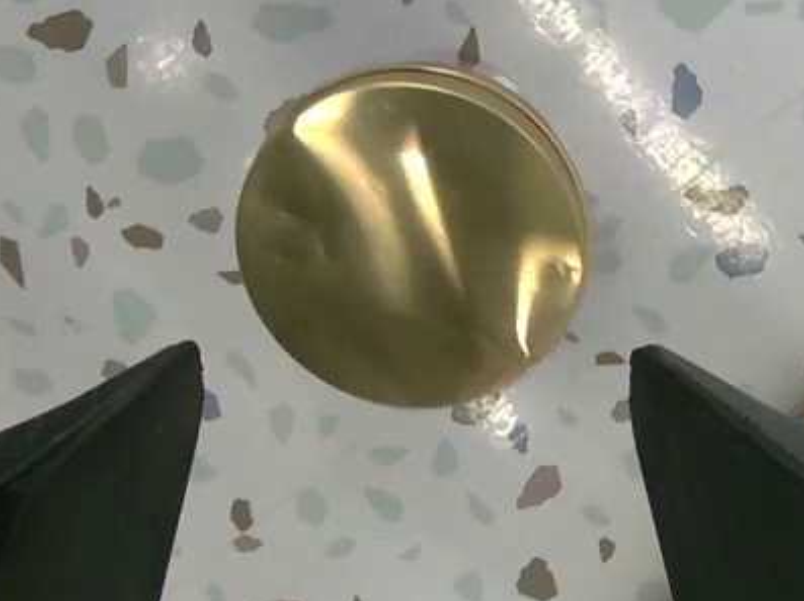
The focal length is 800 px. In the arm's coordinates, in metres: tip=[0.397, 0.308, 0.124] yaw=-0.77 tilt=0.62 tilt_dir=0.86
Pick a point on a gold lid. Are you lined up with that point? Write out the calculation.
Gold lid: at (412, 229)
Going straight down, the gripper lands at: (422, 298)
Error right in the image ≈ -0.003 m
Error up in the image ≈ 0.017 m
Image right, in the arm's axes = (cos(yaw), sin(yaw)) = (cos(-0.77), sin(-0.77)) = (0.718, -0.696)
Image up, in the arm's axes = (-sin(yaw), cos(yaw)) = (0.696, 0.718)
Move = error right * image right + error up * image up = -0.003 * (0.718, -0.696) + 0.017 * (0.696, 0.718) = (0.010, 0.014) m
New position = tip + move = (0.397, 0.308) + (0.010, 0.014) = (0.407, 0.322) m
Distance to move = sqrt(0.010^2 + 0.014^2) = 0.017 m
Lined up (within 0.02 m)? 0.017 < 0.02, so yes
